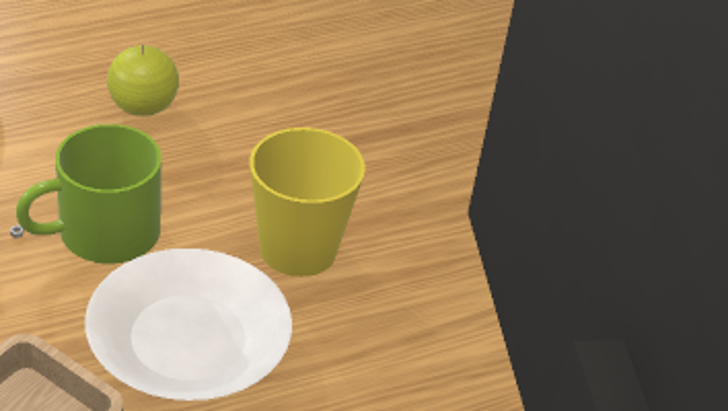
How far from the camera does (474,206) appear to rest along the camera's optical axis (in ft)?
3.212

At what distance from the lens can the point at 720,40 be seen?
1.933ft

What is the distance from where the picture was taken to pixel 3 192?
1.134 metres

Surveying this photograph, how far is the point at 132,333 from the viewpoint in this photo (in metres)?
1.027

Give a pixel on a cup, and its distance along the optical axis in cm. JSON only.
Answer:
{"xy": [303, 173], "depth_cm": 111.2}

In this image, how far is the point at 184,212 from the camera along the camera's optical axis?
1.139m

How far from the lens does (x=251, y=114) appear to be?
1.245m

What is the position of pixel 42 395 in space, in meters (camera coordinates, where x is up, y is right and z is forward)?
(-0.138, -0.232, 0.974)

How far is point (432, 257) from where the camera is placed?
44.51 inches

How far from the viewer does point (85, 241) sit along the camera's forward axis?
1.071 metres

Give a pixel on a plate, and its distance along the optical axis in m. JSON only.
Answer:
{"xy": [188, 323], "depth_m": 1.041}
